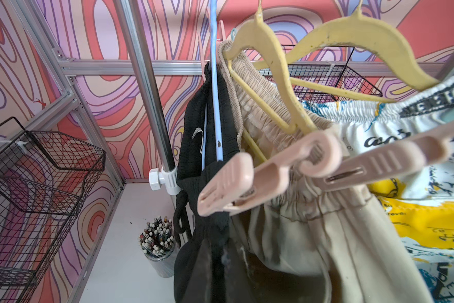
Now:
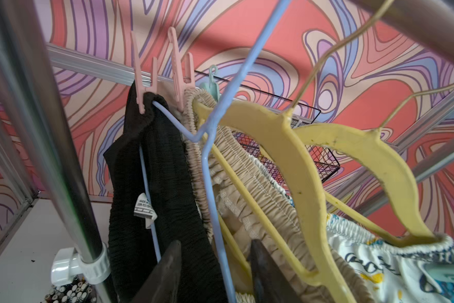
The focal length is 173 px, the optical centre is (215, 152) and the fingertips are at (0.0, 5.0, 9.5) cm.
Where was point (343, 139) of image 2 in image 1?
[333, 31]
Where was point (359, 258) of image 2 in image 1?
[378, 136]
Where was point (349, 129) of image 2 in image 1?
[336, 21]
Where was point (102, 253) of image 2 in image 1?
[175, 167]
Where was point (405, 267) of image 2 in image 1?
[422, 127]
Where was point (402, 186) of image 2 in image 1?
[393, 47]
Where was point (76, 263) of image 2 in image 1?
[161, 175]
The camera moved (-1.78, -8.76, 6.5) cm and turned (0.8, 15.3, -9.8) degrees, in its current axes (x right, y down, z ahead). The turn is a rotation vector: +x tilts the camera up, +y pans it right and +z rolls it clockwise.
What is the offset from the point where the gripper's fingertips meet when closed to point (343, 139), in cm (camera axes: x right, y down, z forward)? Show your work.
Match in image 1: (333, 31)
Lens distortion: small, but non-square pixels can throw off triangulation
Estimated depth ≈ 14.9 cm
Right of the camera = (x − centre x) × depth / focal length = (343 − 215) × 14.9 / 173 = 11.0 cm
Down from the camera = (y − centre y) × depth / focal length = (139 − 152) × 14.9 / 173 = -1.1 cm
From the fingertips = (right, down, depth) − fingertips = (11.0, -1.1, 14.9) − (0.0, 5.0, 9.5) = (11.0, -6.1, 5.4) cm
Between the fingers? no
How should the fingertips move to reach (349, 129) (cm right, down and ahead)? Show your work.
Match in image 1: (336, 21)
Lens distortion: small, but non-square pixels can throw off triangulation
Estimated depth ≈ 14.5 cm
Right of the camera = (x − centre x) × depth / focal length = (349 − 215) × 14.5 / 173 = 11.2 cm
Down from the camera = (y − centre y) × depth / focal length = (129 − 152) × 14.5 / 173 = -1.9 cm
From the fingertips = (right, down, depth) − fingertips = (11.2, -1.9, 14.5) − (0.0, 5.0, 9.5) = (11.2, -6.9, 5.0) cm
Between the fingers? no
